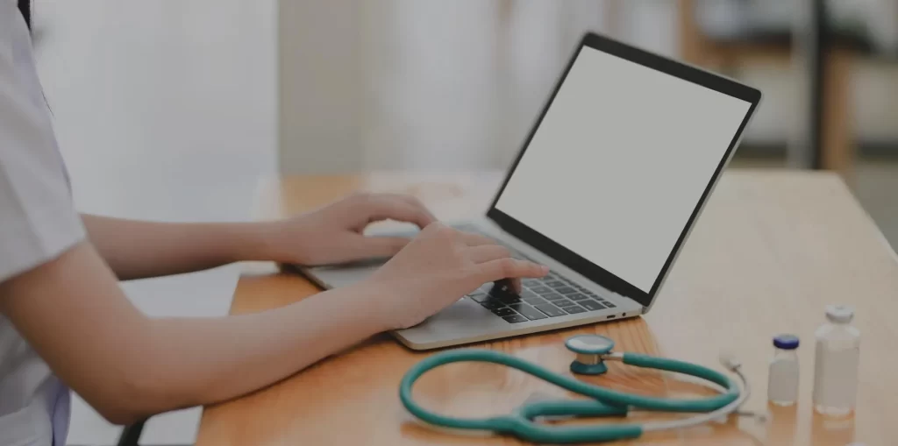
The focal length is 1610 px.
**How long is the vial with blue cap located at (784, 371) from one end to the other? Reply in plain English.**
I'd put the vial with blue cap located at (784, 371) at 0.048 metres.

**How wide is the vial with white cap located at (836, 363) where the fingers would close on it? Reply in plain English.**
Around 0.029 metres across.

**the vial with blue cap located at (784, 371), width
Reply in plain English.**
Around 0.020 metres across.

